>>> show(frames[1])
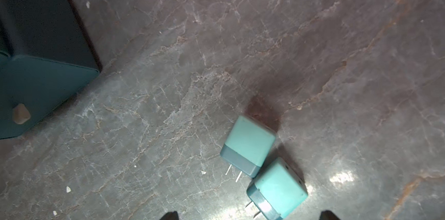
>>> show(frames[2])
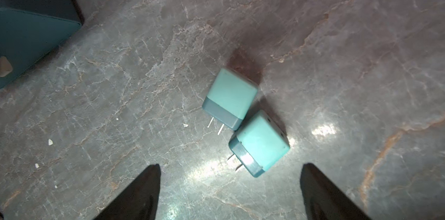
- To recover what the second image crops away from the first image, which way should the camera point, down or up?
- Up.
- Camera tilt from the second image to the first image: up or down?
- Up.
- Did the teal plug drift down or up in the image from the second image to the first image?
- Down.
